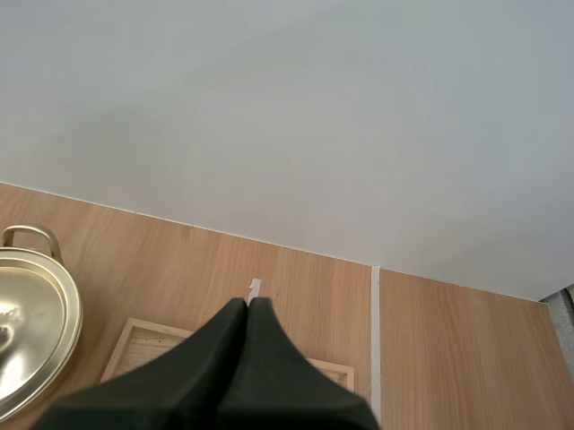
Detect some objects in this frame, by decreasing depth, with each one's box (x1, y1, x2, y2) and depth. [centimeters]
- wooden tray: [100, 318, 354, 391], 38.6 cm
- gold metal pot: [0, 225, 83, 422], 33.2 cm

